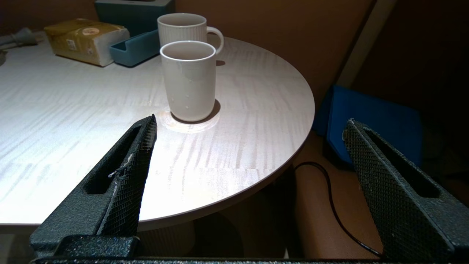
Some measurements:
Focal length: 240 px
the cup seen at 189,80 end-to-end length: 11.4 centimeters.
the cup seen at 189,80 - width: 6.9 centimeters.
